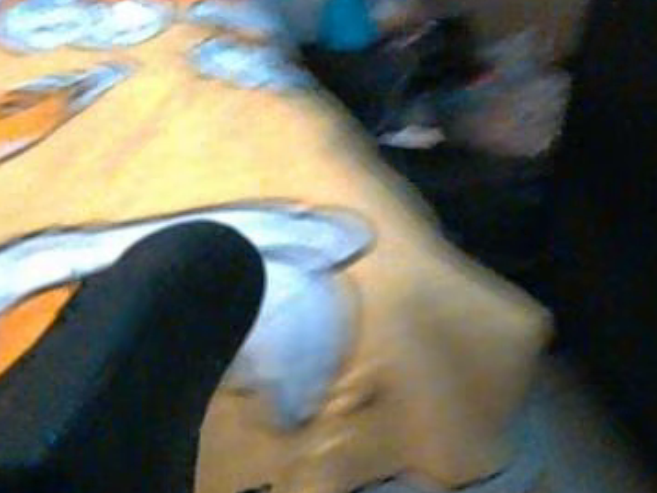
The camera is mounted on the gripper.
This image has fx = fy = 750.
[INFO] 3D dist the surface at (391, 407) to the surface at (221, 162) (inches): 7
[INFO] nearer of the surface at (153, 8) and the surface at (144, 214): surface at (144, 214)
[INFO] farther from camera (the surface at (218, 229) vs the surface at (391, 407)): surface at (391, 407)
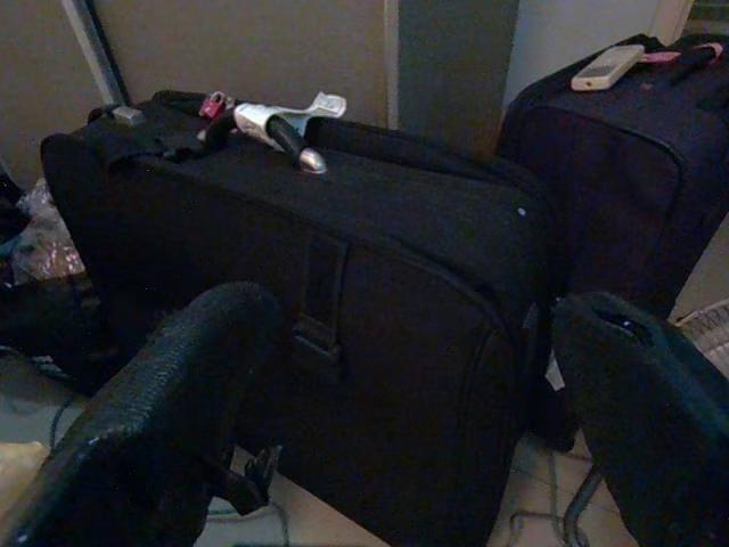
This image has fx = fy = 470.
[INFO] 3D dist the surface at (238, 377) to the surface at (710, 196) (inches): 23
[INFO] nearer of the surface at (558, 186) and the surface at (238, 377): surface at (238, 377)
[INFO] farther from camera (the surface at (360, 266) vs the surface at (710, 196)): surface at (710, 196)
